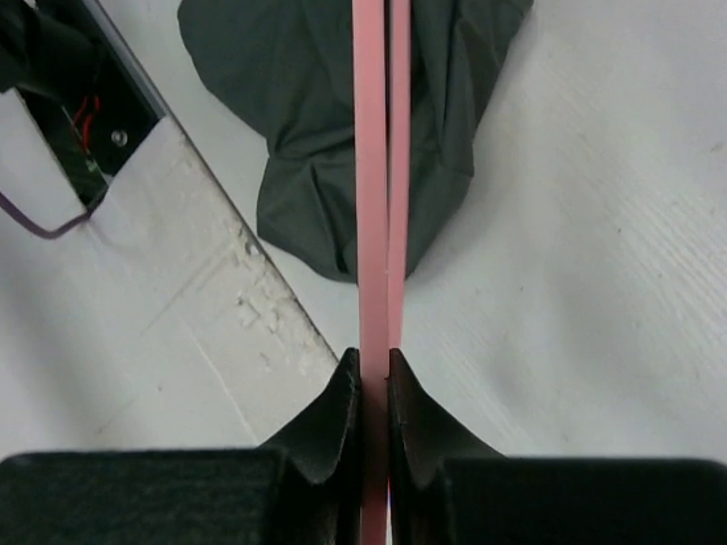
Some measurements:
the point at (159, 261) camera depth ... 443 mm
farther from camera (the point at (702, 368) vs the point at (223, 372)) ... the point at (223, 372)
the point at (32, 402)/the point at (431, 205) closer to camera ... the point at (431, 205)
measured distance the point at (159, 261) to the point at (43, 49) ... 184 mm
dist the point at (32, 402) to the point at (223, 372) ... 232 mm
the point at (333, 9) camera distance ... 361 mm
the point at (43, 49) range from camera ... 412 mm
